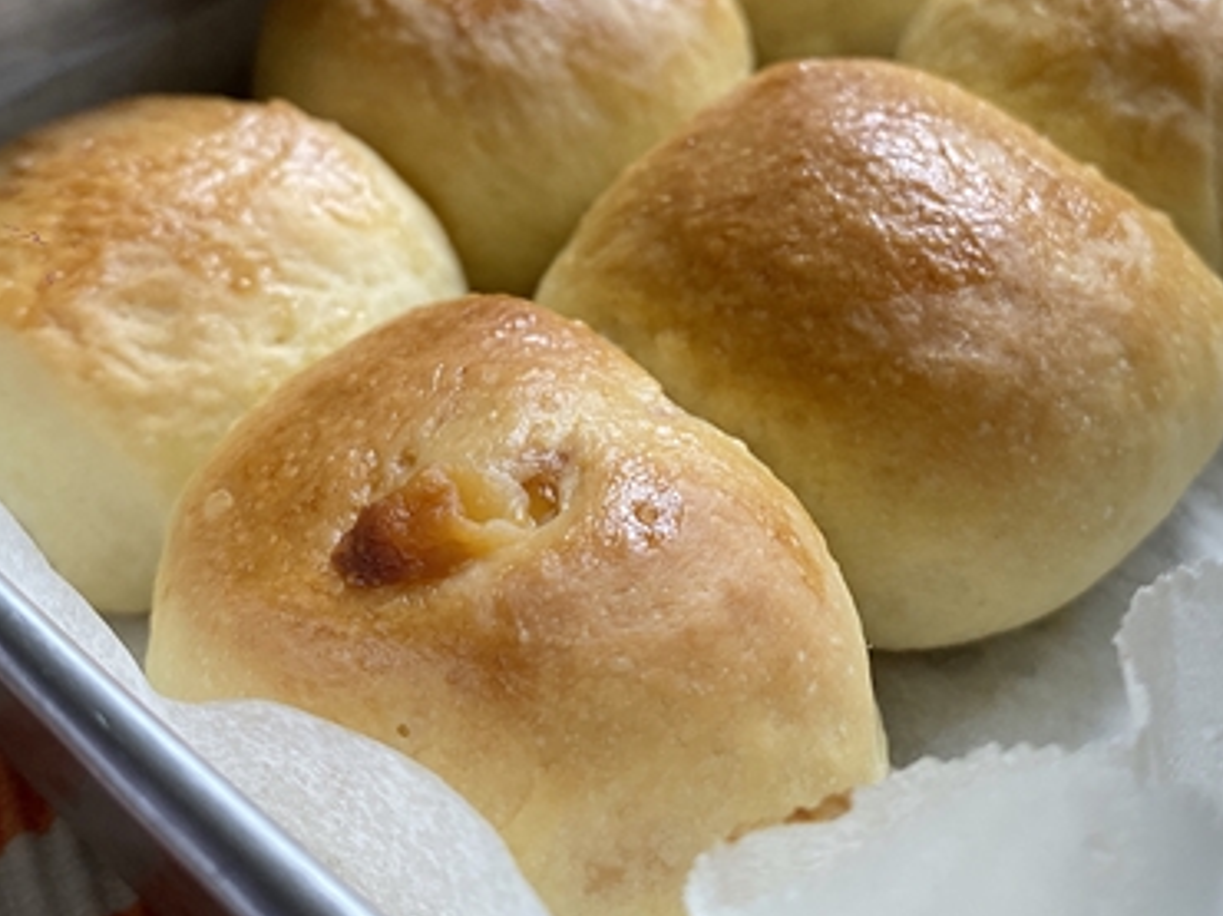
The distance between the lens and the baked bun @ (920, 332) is 28.4 centimeters.
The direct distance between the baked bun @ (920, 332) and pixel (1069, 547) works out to 2.7 centimeters.
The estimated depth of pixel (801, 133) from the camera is 29.9 centimeters.
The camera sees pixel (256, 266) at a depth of 29.6 centimeters.
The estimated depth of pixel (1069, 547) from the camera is 28.5 centimeters.
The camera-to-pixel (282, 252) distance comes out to 29.8 centimeters.
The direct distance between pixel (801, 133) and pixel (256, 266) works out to 5.9 centimeters.
